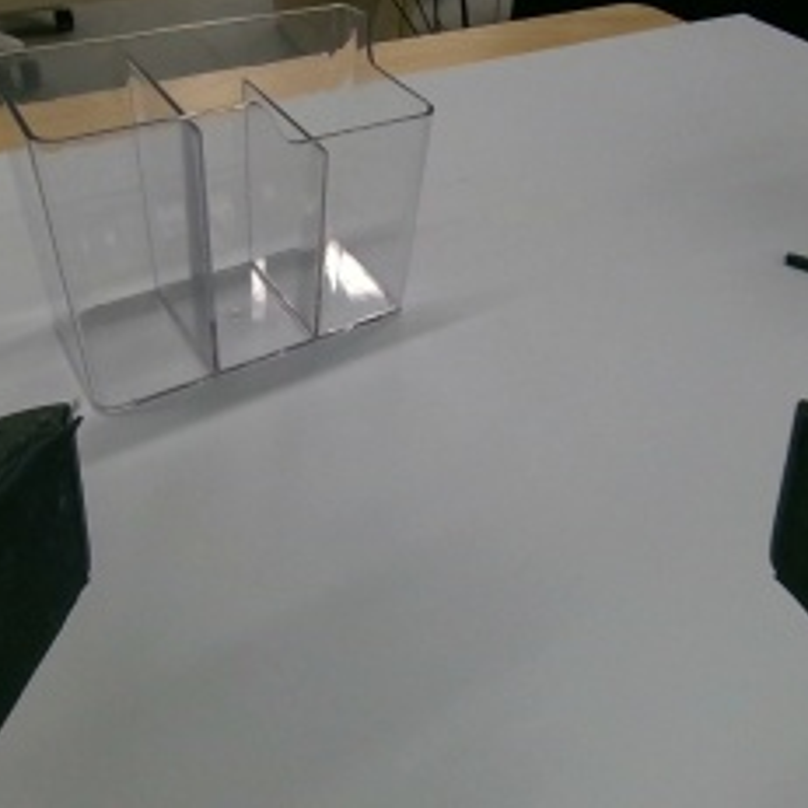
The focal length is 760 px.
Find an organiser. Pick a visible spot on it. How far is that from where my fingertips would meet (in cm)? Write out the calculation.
Where the fingertips would meet: at (415, 438), depth ≈ 11.4 cm
Organiser: at (218, 159), depth ≈ 21.6 cm
Forward = object depth − fingertip depth = 21.6 − 11.4 = 10.2 cm
Right of the fingertips ≈ -4.7 cm
Down from the fingertips ≈ -7.3 cm
Total distance = √(forward² + right² + down²) = √(10.2² + (-4.7)² + (-7.3)²) = 13.4 cm
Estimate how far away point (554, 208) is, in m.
0.374
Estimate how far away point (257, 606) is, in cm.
21.2
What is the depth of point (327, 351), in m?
0.289
